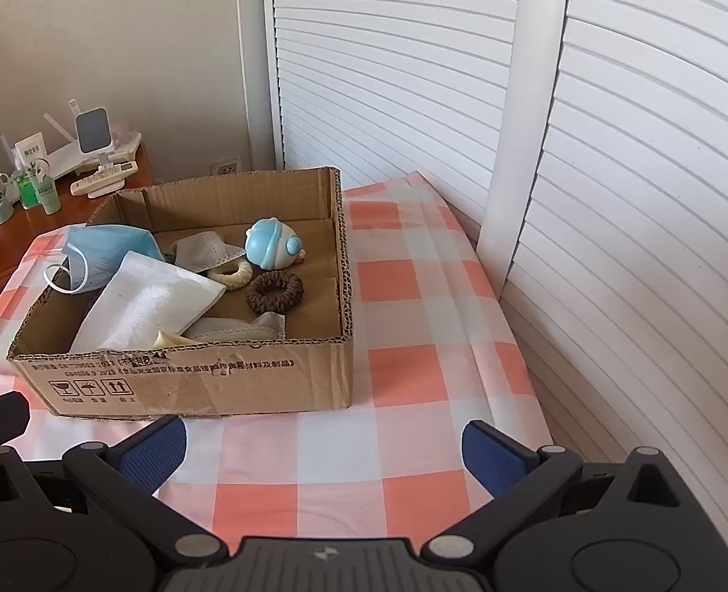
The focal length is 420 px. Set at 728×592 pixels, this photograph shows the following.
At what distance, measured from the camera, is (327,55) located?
69.5cm

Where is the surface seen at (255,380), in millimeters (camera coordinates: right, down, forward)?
(-70, 55, 269)

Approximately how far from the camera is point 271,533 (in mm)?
240

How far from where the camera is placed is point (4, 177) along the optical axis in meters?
0.626

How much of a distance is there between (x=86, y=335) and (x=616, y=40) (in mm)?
465

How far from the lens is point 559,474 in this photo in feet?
0.254

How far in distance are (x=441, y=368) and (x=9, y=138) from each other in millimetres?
1036

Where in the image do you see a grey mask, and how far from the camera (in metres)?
[207, 249], 0.380 metres

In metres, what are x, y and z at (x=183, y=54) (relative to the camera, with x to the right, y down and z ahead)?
(-0.406, -0.577, 0.834)

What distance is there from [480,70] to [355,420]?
0.382 metres

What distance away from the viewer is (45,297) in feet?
0.956

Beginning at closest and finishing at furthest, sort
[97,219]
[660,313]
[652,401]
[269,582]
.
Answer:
[269,582] < [660,313] < [652,401] < [97,219]

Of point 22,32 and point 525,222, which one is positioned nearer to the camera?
point 525,222

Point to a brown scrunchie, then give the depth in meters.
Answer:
(275, 291), 0.370 meters

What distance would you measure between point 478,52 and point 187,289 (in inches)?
15.19

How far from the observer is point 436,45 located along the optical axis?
18.07 inches

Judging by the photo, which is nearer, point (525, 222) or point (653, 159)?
point (653, 159)

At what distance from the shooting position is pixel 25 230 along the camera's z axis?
0.599 metres

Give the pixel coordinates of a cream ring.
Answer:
(234, 274)

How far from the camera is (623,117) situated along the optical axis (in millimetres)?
263
